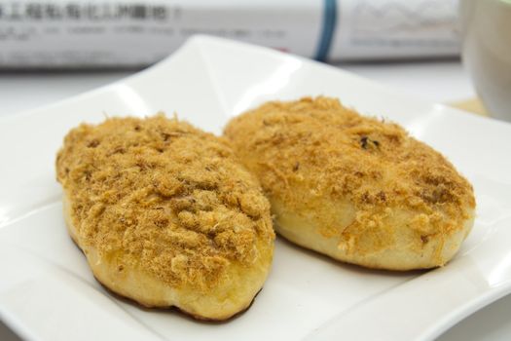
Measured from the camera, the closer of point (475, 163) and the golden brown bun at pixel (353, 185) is the golden brown bun at pixel (353, 185).
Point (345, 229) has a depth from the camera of 41.5 centimeters.
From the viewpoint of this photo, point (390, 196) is 40.9 centimeters away.
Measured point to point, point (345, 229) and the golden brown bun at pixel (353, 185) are 1.9 centimeters apart.
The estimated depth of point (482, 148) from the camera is 48.6 centimeters.
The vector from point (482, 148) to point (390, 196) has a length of 9.8 centimeters.
